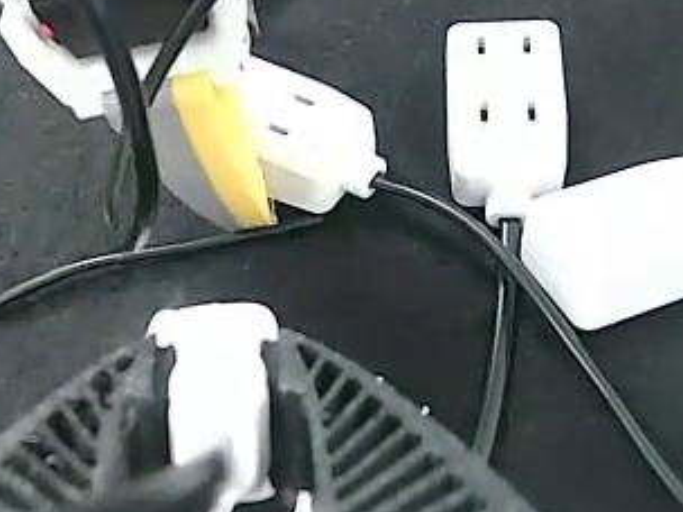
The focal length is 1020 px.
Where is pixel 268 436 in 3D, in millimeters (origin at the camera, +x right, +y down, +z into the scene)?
(-9, 22, 123)

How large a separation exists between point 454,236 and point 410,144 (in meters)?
0.030

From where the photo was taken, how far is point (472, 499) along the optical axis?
0.325ft

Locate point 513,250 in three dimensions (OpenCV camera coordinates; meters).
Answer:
(0.042, -0.001, 0.254)

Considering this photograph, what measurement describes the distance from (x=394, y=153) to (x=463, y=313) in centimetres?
5.0

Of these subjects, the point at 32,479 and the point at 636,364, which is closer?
the point at 32,479

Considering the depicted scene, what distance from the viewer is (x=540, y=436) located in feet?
0.782

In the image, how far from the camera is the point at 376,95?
0.284 metres

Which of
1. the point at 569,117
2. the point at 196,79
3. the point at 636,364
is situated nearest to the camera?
the point at 196,79

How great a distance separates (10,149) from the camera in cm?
28.9

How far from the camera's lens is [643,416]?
23.8 cm

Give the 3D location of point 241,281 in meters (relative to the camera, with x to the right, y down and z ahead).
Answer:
(-0.026, 0.007, 0.263)

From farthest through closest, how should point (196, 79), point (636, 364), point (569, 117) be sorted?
point (569, 117)
point (636, 364)
point (196, 79)

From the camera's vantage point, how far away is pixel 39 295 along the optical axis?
0.877 feet

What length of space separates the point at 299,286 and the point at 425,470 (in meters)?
0.158

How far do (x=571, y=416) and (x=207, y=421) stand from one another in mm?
139

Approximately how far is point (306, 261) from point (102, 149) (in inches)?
2.78

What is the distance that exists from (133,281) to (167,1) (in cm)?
9.3

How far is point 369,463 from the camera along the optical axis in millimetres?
104

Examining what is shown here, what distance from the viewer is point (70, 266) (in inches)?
10.49

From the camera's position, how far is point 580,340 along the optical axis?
0.247m

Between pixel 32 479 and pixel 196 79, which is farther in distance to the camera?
pixel 196 79
